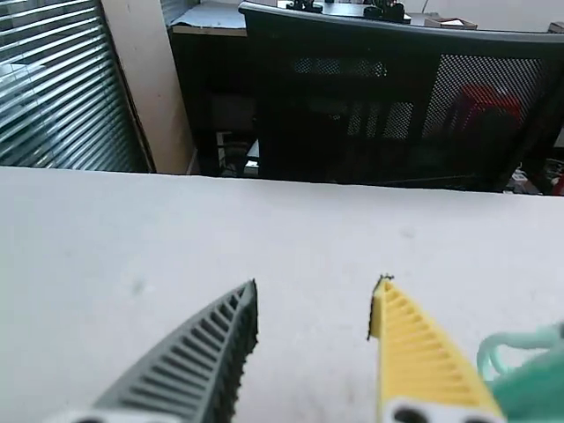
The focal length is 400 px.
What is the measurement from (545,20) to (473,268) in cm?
203.5

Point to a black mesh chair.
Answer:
[397,96]

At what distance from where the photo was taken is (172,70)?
131.3 centimetres

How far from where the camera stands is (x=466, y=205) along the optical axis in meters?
0.494

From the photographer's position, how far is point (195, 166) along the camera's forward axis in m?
1.485

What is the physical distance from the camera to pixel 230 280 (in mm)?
378

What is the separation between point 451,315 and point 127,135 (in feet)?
3.179

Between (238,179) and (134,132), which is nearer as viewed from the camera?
(238,179)

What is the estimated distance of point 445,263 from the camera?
40.4 cm

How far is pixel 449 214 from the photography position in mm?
476

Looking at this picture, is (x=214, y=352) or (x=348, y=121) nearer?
(x=214, y=352)

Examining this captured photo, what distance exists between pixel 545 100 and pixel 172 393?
671mm

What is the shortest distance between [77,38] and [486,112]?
829 millimetres

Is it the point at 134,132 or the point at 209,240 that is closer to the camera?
the point at 209,240

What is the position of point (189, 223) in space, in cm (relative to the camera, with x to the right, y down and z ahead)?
(-10.5, 1.2, 45.0)

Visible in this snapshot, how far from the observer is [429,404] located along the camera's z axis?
0.250 feet

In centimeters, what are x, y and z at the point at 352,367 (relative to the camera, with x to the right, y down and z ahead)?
(5.4, 11.7, 30.4)

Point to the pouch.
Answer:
[529,369]

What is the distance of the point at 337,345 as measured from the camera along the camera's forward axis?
0.319 metres
